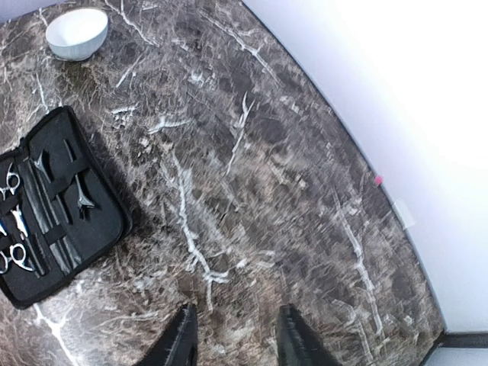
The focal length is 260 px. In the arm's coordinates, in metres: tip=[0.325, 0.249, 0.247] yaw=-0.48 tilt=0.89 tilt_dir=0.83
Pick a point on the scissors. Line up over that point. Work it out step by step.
Scissors: pixel (10, 181)
Where the gripper would land: (181, 297)
Offset right in the image ≈ -0.266 m
Offset up in the image ≈ 0.124 m
Image right, in the arm's axes = (cos(yaw), sin(yaw)) = (cos(-0.48), sin(-0.48)) = (0.887, -0.462)
Image up, in the arm's axes = (-sin(yaw), cos(yaw)) = (0.462, 0.887)
Move = offset right * image right + offset up * image up = -0.266 * (0.887, -0.462) + 0.124 * (0.462, 0.887) = (-0.179, 0.233) m
Goal = tip + move = (0.325, 0.249) + (-0.179, 0.233) = (0.146, 0.482) m
Distance to move = sqrt((-0.179)^2 + 0.233^2) = 0.294 m
Already lined up (within 0.02 m)? 0.294 >= 0.02, so no
